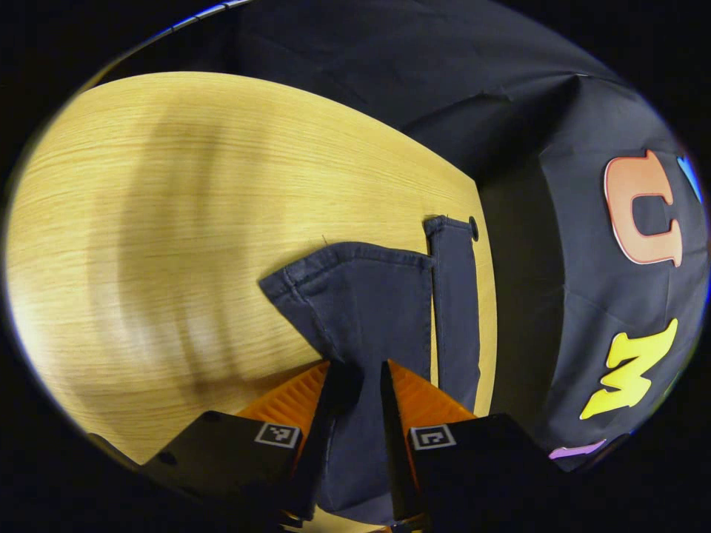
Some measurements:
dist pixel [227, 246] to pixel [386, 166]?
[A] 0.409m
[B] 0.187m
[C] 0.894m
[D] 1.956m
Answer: [B]
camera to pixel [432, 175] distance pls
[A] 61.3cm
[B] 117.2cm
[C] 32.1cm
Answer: [C]
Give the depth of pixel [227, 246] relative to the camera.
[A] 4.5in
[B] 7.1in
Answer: [A]
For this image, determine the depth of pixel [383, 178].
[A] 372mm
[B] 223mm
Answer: [B]
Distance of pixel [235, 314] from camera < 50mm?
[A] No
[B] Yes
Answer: [A]
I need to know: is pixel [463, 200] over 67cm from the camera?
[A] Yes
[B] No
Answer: [B]
